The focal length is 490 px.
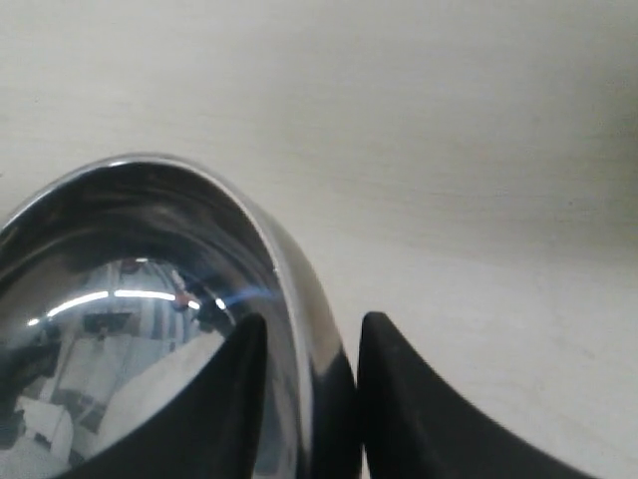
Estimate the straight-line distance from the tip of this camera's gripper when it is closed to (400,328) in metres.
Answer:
0.051

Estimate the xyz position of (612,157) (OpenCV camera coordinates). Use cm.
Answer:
(9.9, -2.1, 16.7)

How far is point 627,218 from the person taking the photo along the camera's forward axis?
159 mm

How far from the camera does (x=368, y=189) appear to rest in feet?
0.604

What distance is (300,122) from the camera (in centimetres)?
20.2

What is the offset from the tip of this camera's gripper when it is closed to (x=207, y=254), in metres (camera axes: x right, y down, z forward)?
(-0.033, -0.021, 0.032)

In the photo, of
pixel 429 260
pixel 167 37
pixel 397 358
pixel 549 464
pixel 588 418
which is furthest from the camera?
pixel 167 37

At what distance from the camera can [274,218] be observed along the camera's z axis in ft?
0.620

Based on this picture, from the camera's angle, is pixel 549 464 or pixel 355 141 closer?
pixel 549 464

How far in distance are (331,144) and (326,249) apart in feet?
0.144

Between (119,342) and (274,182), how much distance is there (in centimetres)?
8.1

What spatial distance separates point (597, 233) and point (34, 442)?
0.600 feet

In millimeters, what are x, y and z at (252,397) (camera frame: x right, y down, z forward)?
(-12, 33, 91)

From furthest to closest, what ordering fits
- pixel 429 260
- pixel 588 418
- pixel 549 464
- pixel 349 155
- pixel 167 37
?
pixel 167 37 → pixel 349 155 → pixel 429 260 → pixel 588 418 → pixel 549 464

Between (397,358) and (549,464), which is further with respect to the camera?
(397,358)

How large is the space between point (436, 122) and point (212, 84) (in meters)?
0.101

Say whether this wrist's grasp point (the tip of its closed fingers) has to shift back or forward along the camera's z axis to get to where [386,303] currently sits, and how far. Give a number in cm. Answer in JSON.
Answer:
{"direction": "forward", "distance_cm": 4.7}

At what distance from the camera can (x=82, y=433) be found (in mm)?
143

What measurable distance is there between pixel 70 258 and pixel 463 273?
12.8cm

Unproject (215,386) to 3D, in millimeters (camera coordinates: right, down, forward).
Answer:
(-17, 28, 84)

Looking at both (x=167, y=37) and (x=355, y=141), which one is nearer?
(x=355, y=141)

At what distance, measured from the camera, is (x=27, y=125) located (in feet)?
0.783

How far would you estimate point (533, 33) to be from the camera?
0.191 meters

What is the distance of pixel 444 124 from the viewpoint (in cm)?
18.6

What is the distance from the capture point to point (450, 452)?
65 millimetres

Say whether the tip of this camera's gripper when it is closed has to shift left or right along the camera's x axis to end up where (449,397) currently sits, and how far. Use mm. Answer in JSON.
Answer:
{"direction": "right", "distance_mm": 22}

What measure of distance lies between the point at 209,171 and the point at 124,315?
2.78 inches
